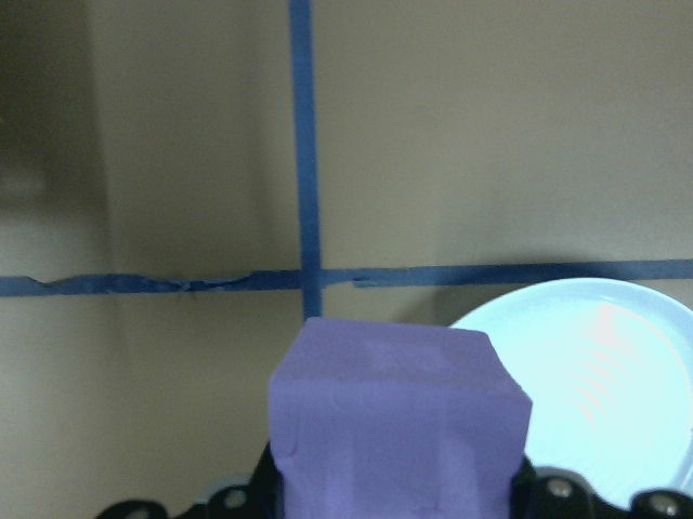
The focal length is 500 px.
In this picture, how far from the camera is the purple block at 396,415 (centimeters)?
It's roughly 13.0 cm from the lens.
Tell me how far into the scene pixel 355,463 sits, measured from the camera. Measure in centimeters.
Looks like 13.1 cm.
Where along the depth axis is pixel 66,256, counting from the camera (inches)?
Somewhere near 9.6 in.
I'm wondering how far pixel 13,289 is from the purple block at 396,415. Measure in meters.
Looks like 0.215 m.
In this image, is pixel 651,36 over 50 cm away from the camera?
Nope
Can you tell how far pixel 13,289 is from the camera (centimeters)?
It's 24.7 cm away.
